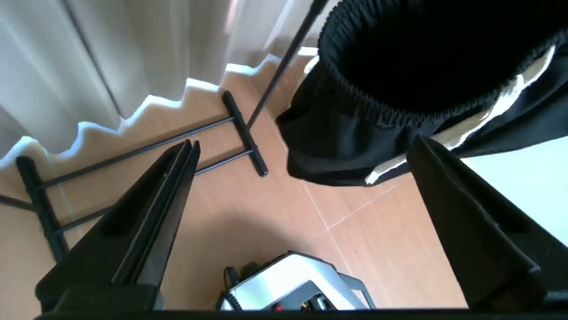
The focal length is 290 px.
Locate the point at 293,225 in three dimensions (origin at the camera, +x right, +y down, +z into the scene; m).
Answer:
(0.053, 0.282, 1.258)

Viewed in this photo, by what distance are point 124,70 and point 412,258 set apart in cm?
143.8

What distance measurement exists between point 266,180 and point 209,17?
2.197 ft

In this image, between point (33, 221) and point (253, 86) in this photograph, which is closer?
point (33, 221)

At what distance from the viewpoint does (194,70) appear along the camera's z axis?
1192mm

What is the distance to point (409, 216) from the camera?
146.1 cm

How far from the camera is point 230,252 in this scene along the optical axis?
1150mm

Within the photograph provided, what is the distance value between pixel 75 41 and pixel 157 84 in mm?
419

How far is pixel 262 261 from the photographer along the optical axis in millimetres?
1179

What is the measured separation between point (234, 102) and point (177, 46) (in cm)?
41.6

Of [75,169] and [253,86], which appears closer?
[75,169]

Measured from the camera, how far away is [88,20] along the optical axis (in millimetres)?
658

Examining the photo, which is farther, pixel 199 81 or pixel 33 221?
pixel 199 81

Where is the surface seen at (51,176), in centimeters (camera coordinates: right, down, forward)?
(-82.4, 6.0, 103.8)

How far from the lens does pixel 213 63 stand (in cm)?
113.1

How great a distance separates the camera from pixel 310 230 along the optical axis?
1.276 metres

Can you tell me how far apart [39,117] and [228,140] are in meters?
0.645

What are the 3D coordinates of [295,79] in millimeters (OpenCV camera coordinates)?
(71, -406, 1471)

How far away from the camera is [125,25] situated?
773 mm

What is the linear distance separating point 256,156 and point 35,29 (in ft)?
2.664

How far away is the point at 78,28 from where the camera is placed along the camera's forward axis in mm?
674
